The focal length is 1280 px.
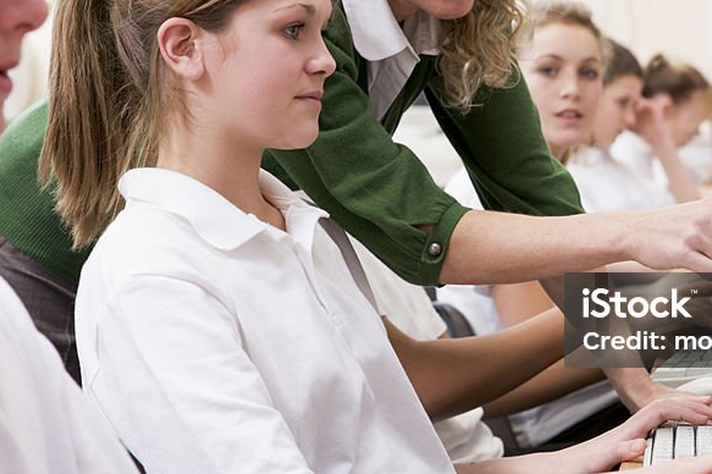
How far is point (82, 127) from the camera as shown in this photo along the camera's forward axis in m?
1.27

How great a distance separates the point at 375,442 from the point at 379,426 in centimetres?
2

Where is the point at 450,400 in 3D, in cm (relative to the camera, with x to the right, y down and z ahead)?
(11, 18, 144)

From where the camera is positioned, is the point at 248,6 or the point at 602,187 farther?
the point at 602,187

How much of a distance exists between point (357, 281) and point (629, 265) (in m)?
1.04

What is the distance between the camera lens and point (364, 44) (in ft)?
4.57

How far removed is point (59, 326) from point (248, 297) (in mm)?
496

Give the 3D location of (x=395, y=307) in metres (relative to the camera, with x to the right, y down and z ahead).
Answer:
(0.05, 0.09, 1.61)

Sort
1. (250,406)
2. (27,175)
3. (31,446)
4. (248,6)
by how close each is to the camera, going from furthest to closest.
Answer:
1. (27,175)
2. (248,6)
3. (250,406)
4. (31,446)

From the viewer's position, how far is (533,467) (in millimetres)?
1277

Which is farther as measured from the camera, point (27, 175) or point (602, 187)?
point (602, 187)

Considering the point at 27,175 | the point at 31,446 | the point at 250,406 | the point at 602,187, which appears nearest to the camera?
the point at 31,446

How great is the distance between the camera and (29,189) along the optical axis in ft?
4.83

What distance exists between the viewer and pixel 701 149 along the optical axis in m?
3.99

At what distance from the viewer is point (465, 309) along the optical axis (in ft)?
6.88

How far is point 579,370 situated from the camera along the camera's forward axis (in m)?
1.56

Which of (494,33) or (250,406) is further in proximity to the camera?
(494,33)

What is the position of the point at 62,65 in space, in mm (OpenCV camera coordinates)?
(-286, -168, 1264)

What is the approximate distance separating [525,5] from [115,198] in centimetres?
66

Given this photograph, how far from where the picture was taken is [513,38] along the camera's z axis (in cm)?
158

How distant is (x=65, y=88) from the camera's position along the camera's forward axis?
1266 millimetres

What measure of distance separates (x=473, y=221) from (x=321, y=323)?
23 cm

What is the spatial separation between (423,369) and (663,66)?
273 cm
